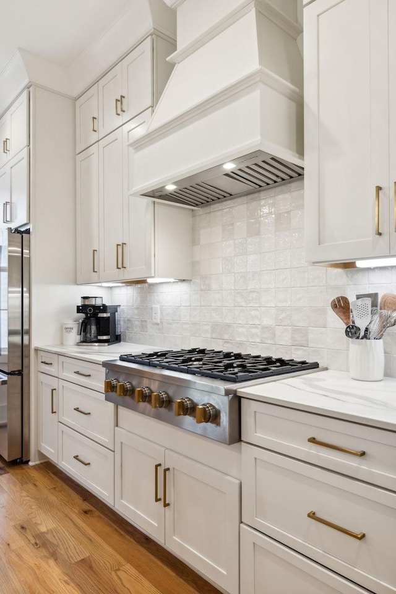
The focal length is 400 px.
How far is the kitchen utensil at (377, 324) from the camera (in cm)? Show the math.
Edges: (383, 310), (374, 340)
True size across the line of sight ~ 12.1 cm
Size in pixels = sqrt((383 - 374)**2 + (340 - 310)**2) = 31 px
Distance from the camera = focal length * true size / size in pixels = 400 * 12.1 / 31 = 156.1 cm
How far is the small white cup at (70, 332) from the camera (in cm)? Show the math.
Edges: (70, 322), (70, 345)
True size across the line of sight ~ 17.9 cm
Size in pixels = 345 - 322 = 23 px
Distance from the camera = focal length * true size / size in pixels = 400 * 17.9 / 23 = 311.3 cm
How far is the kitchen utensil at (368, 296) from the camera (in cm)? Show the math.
Edges: (356, 299), (378, 299)
True size across the line of sight ~ 9.7 cm
Size in pixels = 378 - 356 = 22 px
Distance from the camera = focal length * true size / size in pixels = 400 * 9.7 / 22 = 176.4 cm
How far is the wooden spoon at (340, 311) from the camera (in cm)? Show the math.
Edges: (336, 297), (350, 324)
True size across the line of sight ~ 13.0 cm
Size in pixels = sqrt((350 - 336)**2 + (324 - 297)**2) = 30 px
Distance from the camera = focal length * true size / size in pixels = 400 * 13.0 / 30 = 173.3 cm
